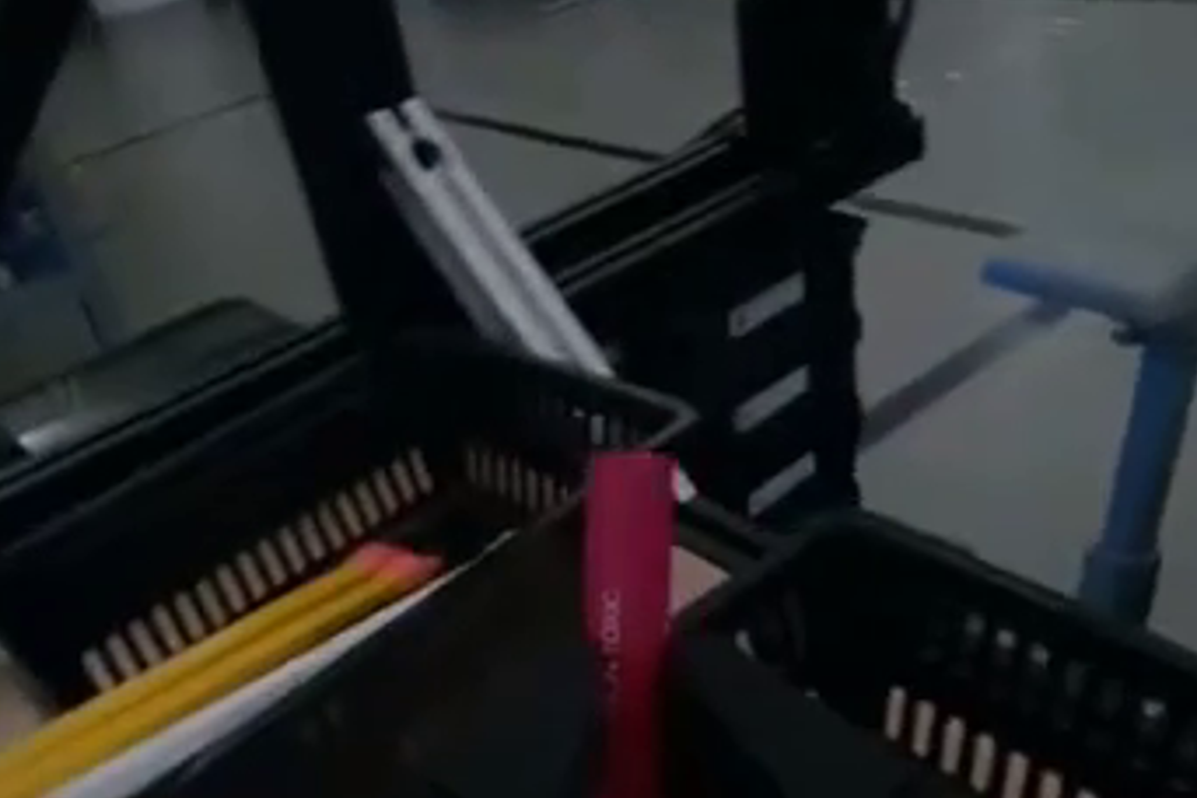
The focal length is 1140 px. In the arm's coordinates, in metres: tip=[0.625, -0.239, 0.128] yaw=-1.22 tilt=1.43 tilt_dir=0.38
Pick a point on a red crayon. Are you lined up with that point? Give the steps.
Red crayon: pixel (624, 747)
Spot straight below the gripper: (651, 694)
Offset right in the picture ≈ -0.002 m
Offset up in the picture ≈ -0.010 m
Picture right, in the arm's axes = (cos(yaw), sin(yaw)) = (cos(-1.22), sin(-1.22)) = (0.344, -0.939)
Picture up, in the arm's axes = (-sin(yaw), cos(yaw)) = (0.939, 0.344)
Move = offset right × picture right + offset up × picture up = -0.002 × (0.344, -0.939) + (-0.010) × (0.939, 0.344) = (-0.010, -0.002) m
Goal = tip + move = (0.625, -0.239) + (-0.010, -0.002) = (0.615, -0.241) m
Distance to move = √((-0.010)² + (-0.002)²) = 0.010 m
Lined up (within 0.02 m)? 0.010 < 0.02, so yes
